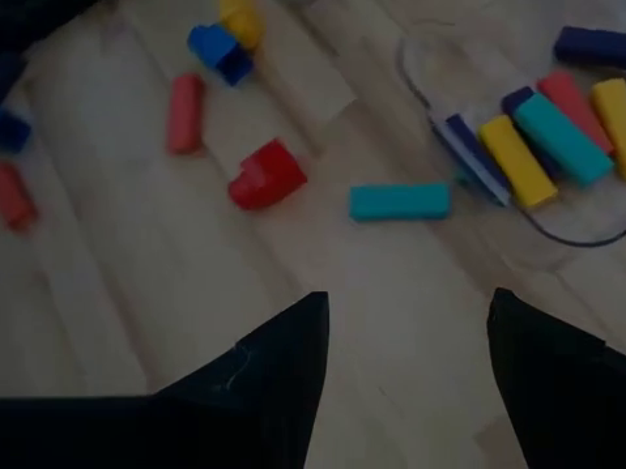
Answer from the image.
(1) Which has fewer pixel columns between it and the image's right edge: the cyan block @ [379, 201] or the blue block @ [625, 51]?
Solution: the blue block
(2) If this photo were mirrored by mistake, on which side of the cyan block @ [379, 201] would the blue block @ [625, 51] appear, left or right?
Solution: left
